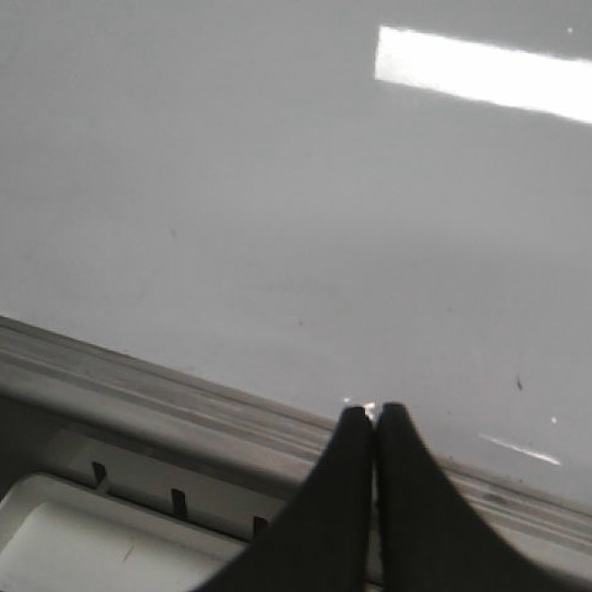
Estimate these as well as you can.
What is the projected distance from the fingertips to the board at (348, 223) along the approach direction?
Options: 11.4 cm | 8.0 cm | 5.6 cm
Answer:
8.0 cm
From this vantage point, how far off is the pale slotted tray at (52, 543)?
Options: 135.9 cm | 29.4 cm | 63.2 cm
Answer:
29.4 cm
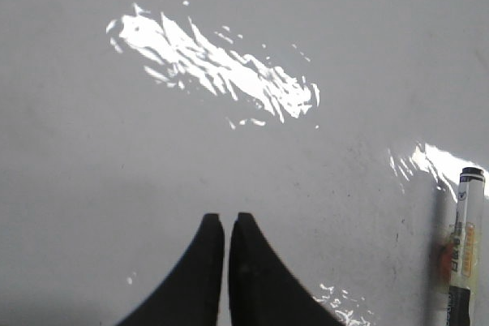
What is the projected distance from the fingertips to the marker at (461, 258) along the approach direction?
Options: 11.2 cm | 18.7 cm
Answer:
11.2 cm
